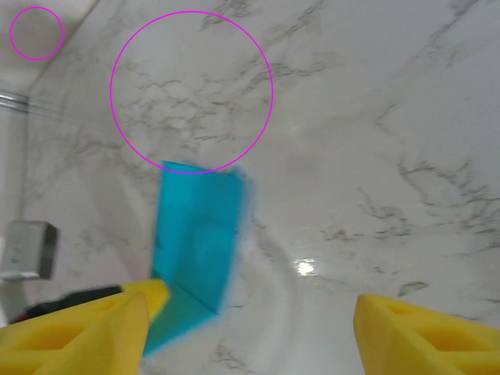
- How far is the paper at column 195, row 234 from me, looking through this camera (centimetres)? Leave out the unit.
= 25.5
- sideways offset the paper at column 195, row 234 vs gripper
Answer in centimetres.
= left: 4.7
